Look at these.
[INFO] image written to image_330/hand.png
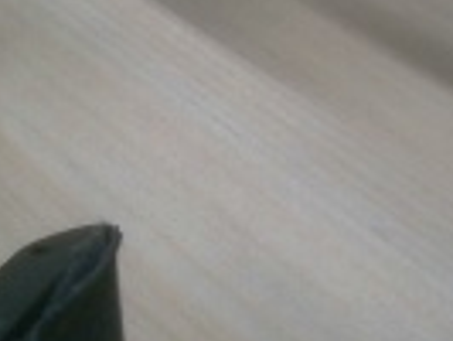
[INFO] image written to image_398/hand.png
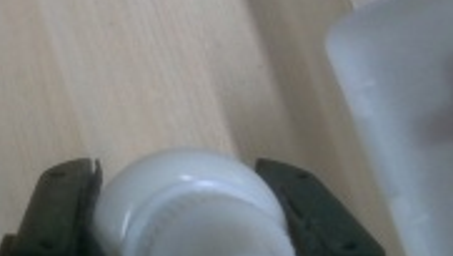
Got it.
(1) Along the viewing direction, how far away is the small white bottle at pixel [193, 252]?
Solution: 0.070m
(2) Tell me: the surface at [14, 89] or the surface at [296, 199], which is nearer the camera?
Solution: the surface at [296, 199]
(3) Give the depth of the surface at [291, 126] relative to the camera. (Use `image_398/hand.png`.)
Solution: 0.190m
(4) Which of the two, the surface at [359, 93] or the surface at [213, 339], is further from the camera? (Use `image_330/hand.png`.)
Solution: the surface at [359, 93]
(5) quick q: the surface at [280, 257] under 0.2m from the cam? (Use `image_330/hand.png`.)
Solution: yes
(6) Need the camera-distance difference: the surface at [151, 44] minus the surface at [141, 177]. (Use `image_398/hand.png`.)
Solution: 0.097m
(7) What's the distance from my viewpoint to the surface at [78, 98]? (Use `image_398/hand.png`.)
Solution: 0.175m
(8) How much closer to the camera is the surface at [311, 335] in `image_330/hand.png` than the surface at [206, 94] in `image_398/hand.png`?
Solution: 0.048m
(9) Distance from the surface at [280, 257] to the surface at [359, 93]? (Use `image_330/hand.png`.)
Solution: 0.043m
